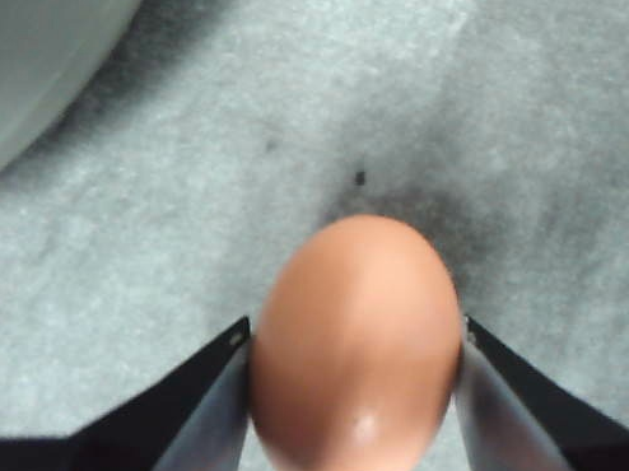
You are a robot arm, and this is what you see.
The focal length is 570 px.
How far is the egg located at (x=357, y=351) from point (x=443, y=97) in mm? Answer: 70
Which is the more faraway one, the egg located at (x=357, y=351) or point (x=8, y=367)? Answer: point (x=8, y=367)
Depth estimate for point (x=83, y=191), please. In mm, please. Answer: 156
